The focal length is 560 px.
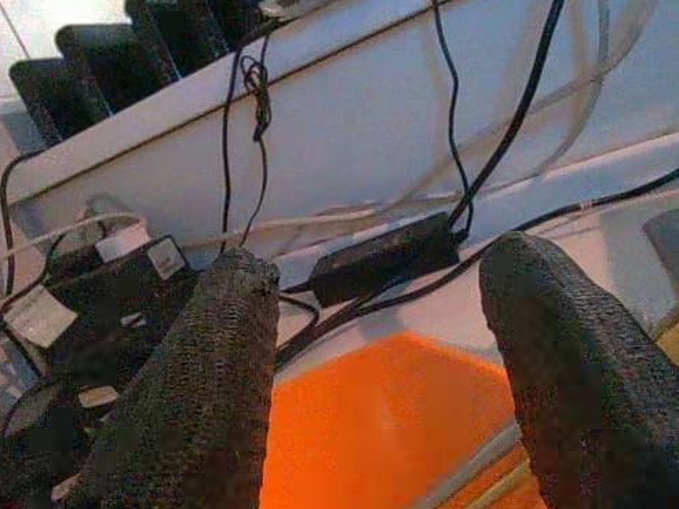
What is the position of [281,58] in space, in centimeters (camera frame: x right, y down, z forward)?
(-4.9, -16.7, 46.5)

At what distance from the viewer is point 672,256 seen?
333 mm

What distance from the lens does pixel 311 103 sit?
479 mm

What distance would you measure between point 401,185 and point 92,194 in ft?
1.174

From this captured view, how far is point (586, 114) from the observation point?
42.1 cm

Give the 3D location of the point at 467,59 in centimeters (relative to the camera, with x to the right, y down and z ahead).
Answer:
(9.9, -15.0, 42.0)

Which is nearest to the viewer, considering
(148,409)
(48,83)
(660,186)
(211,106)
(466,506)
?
(148,409)

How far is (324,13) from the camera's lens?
43.9 cm

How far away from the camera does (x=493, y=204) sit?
0.466 metres

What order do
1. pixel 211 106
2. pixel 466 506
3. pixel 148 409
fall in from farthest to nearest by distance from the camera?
pixel 211 106 > pixel 466 506 > pixel 148 409

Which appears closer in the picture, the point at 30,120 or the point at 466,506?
the point at 466,506

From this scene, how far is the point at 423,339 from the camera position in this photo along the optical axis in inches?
9.12

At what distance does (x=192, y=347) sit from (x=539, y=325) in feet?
0.160

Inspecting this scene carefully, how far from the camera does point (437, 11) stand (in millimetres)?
410

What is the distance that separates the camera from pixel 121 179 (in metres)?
0.596

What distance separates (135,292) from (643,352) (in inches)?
19.76

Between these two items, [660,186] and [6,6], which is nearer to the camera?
[660,186]

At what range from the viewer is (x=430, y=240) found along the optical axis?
0.459 metres

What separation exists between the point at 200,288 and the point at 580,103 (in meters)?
0.407

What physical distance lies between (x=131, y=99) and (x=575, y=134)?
0.463 metres

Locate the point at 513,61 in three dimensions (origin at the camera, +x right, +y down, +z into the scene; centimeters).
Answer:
(13.1, -14.6, 40.9)

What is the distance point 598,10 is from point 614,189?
136 millimetres
